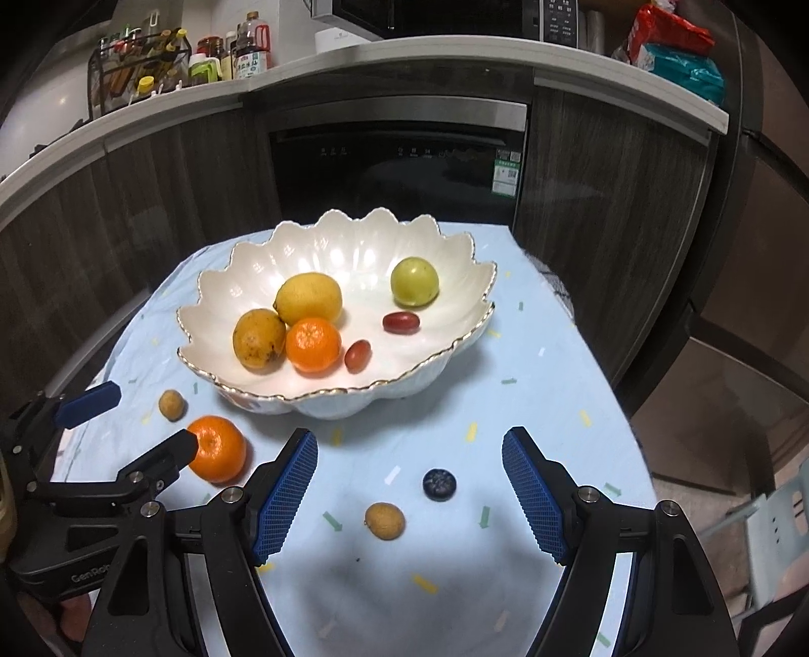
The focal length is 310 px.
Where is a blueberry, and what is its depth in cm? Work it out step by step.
Pixel: (439, 484)
Opposite edges: (422, 484), (456, 484)
Size in the image = 456 − 422 = 34 px
Actual size ≈ 2.1 cm
Distance = focal length × actual size / size in the image = 310 × 2.1 / 34 = 19.1 cm
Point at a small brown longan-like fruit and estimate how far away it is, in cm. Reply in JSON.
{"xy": [383, 518], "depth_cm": 15.5}
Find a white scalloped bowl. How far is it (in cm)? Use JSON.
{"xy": [358, 251], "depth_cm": 35.4}
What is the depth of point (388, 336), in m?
0.282
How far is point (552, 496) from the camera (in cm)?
7.4
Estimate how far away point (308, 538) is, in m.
0.158
